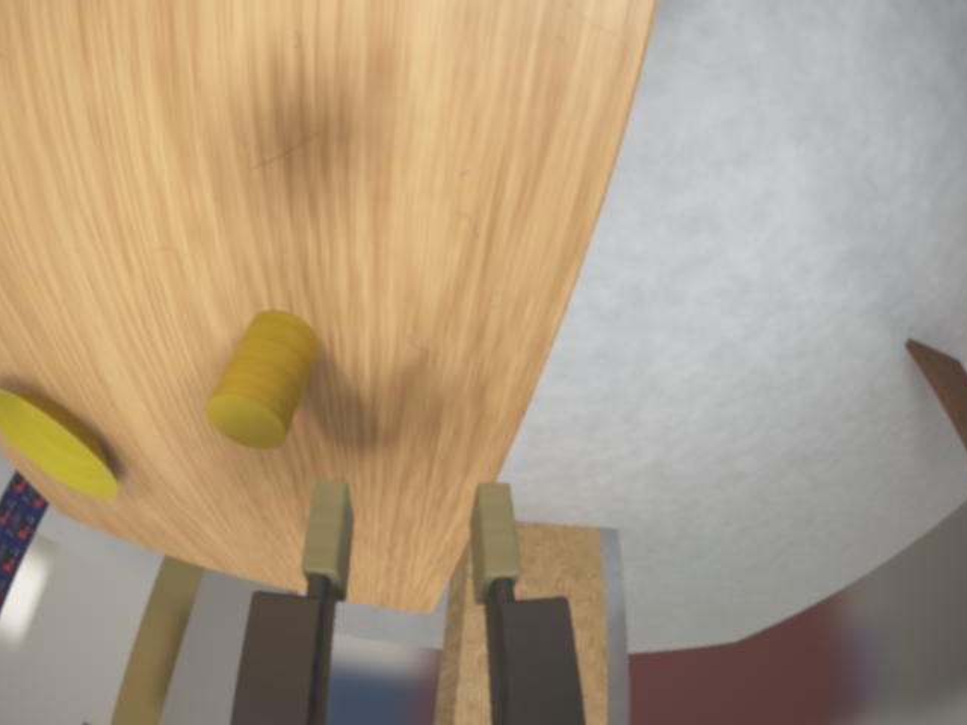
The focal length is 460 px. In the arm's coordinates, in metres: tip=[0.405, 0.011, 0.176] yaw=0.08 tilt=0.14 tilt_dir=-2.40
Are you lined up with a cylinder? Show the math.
Cylinder: pixel (263, 381)
Where the gripper would land: (440, 297)
Error right in the image: about -0.062 m
Error up in the image: about -0.015 m
Image right, in the arm's axes = (cos(yaw), sin(yaw)) = (cos(0.08), sin(0.08)) = (0.997, 0.080)
Image up, in the arm's axes = (-sin(yaw), cos(yaw)) = (-0.080, 0.997)
Move = error right * image right + error up * image up = -0.062 * (0.997, 0.080) + (-0.015) * (-0.080, 0.997) = (-0.061, -0.020) m
New position = tip + move = (0.405, 0.011) + (-0.061, -0.020) = (0.344, -0.009) m
Distance to move = sqrt((-0.061)^2 + (-0.020)^2) = 0.064 m
Lined up (within 0.02 m)? 0.064 >= 0.02, so no
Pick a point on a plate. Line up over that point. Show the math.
Plate: pixel (52, 440)
Where the gripper would land: (440, 297)
Error right in the image: about -0.349 m
Error up in the image: about -0.181 m
Image right, in the arm's axes = (cos(yaw), sin(yaw)) = (cos(0.08), sin(0.08)) = (0.997, 0.080)
Image up, in the arm's axes = (-sin(yaw), cos(yaw)) = (-0.080, 0.997)
Move = error right * image right + error up * image up = -0.349 * (0.997, 0.080) + (-0.181) * (-0.080, 0.997) = (-0.333, -0.208) m
New position = tip + move = (0.405, 0.011) + (-0.333, -0.208) = (0.072, -0.197) m
Distance to move = sqrt((-0.333)^2 + (-0.208)^2) = 0.393 m
Lined up to begin with (within 0.02 m)? 0.393 >= 0.02, so no
